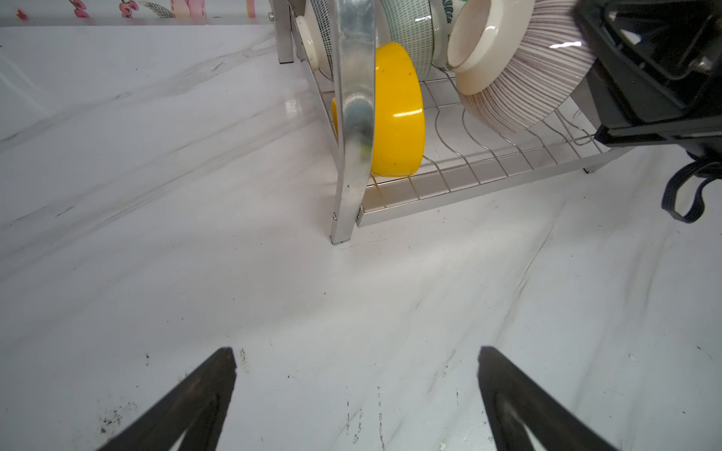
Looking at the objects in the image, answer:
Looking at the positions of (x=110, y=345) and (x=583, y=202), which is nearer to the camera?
(x=110, y=345)

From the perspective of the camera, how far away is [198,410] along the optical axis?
0.075 meters

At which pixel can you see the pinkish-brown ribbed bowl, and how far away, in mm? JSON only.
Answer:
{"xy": [519, 82], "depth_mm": 169}

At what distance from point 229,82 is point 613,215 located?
1.776 ft

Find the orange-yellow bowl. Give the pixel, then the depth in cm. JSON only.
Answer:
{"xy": [399, 113], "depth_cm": 19.2}

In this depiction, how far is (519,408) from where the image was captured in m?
0.073

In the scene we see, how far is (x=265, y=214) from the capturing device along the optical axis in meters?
0.272

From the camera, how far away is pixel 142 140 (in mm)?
285

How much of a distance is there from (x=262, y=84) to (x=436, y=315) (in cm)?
34.4

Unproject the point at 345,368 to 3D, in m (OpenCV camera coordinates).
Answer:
(-0.011, 0.126, 0.229)

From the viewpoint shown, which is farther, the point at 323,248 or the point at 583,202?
the point at 583,202

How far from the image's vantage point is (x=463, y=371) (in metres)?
0.242

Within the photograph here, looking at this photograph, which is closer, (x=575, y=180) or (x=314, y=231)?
(x=314, y=231)

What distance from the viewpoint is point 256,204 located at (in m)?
0.275

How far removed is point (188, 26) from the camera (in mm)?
362

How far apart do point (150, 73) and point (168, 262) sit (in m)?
0.241

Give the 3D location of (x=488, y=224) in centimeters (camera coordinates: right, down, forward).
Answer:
(16.0, 0.6, 30.9)

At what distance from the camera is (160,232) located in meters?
0.250

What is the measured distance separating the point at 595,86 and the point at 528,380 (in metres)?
0.188
